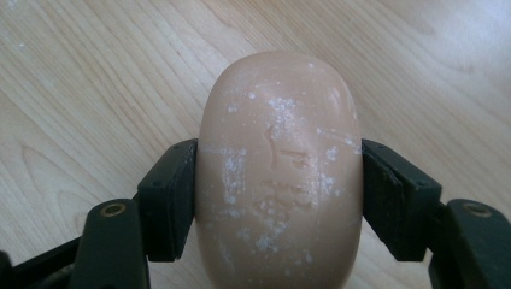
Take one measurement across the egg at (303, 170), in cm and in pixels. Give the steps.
Real size ≈ 5.4 cm
Edges: (197, 170), (362, 170)
Size in pixels = 362 − 197 = 165 px
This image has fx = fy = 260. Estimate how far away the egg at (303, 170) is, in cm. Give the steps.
Depth = focal length × real size ÷ size in pixels = 260 × 5.4 ÷ 165 = 8.5 cm
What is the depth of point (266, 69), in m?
0.09
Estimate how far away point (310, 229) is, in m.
0.08
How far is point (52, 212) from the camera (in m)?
0.13
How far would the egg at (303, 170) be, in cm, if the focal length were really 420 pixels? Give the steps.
Depth = focal length × real size ÷ size in pixels = 420 × 5.4 ÷ 165 = 13.7 cm
